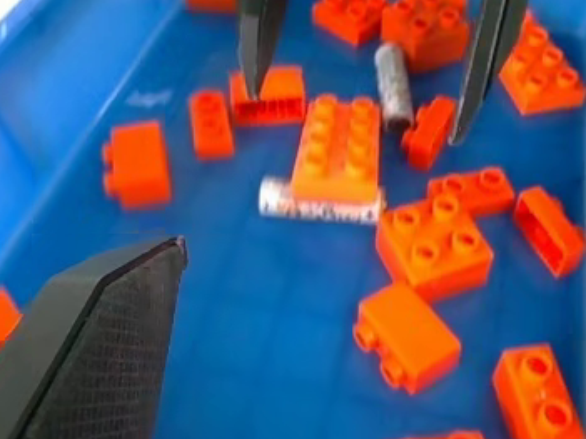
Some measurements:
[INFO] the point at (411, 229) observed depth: 220 millimetres
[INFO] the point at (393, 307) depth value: 206 millimetres
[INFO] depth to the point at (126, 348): 80 millimetres
